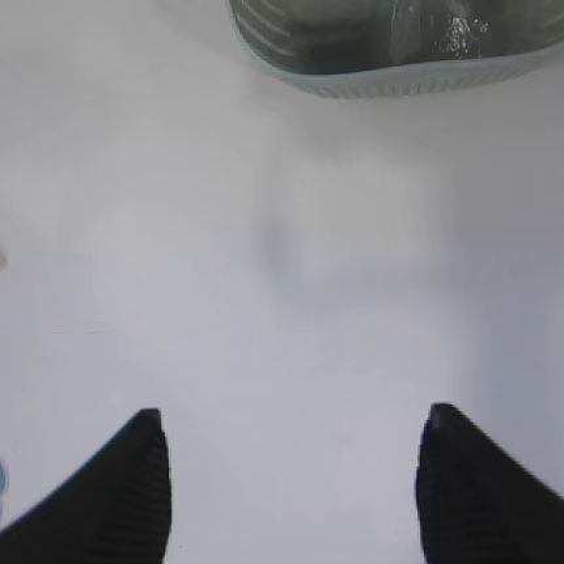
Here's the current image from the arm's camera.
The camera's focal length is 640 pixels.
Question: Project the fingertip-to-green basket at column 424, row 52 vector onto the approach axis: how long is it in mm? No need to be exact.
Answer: 245 mm.

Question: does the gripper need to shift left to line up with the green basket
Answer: No.

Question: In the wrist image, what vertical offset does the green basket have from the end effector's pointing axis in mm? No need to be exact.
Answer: Up: 47 mm.

